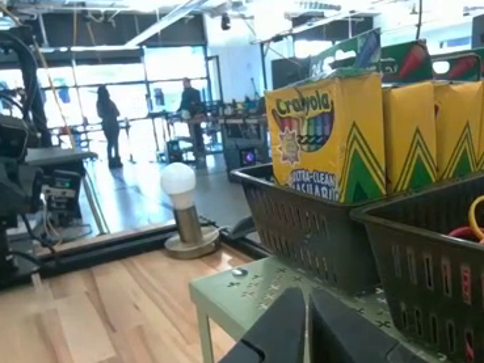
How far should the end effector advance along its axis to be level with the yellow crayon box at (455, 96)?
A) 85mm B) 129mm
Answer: B
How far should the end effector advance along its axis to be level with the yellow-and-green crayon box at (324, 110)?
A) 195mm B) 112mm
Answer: B
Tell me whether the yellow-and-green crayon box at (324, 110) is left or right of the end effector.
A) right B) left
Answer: A
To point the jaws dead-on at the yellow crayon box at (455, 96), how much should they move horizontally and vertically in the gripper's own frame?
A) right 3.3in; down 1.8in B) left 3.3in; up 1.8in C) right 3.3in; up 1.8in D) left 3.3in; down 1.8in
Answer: C
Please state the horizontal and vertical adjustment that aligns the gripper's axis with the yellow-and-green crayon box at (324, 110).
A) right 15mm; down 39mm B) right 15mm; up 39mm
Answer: B
